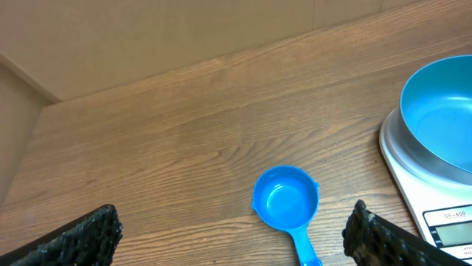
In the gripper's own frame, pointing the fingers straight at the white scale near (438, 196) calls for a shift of 25.3 cm right and 13.0 cm down.
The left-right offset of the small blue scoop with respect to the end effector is 7.4 cm right.
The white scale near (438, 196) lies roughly 32.8 cm from the fingertips.
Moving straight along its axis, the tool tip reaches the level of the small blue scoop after 21.1 cm.
